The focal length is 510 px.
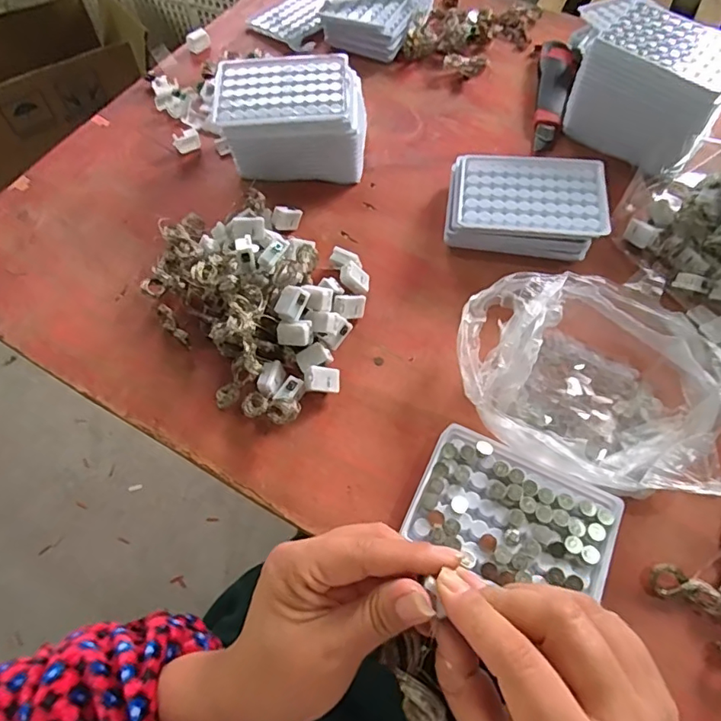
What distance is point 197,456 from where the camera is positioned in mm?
395

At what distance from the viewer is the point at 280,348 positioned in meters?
0.416

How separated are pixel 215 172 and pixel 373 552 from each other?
0.450m

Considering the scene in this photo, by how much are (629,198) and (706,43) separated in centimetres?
15.9

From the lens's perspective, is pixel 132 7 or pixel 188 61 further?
pixel 132 7

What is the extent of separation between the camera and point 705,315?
444mm

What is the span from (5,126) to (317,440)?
3.402ft

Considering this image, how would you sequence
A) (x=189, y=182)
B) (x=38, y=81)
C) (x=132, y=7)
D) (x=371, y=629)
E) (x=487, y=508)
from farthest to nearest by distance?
(x=132, y=7), (x=38, y=81), (x=189, y=182), (x=487, y=508), (x=371, y=629)

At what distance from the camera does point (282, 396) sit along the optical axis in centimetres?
39.8

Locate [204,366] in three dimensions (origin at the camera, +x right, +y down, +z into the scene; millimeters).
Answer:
(-131, 5, 433)

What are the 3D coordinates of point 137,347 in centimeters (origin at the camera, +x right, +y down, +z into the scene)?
(-19.2, -1.1, 44.4)

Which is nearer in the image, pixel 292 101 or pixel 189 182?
pixel 292 101

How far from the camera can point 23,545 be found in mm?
860

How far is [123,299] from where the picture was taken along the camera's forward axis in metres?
0.470

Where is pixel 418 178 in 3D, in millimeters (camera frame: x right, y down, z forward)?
(60, -191, 540)

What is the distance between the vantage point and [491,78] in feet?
1.989

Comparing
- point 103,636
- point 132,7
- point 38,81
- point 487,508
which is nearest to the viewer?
point 103,636

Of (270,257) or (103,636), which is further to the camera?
(270,257)

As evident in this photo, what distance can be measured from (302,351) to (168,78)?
418 mm

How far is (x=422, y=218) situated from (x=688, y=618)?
1.280 feet

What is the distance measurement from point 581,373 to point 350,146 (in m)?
0.302

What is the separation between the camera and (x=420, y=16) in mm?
621

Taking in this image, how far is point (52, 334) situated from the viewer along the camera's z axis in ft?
1.481
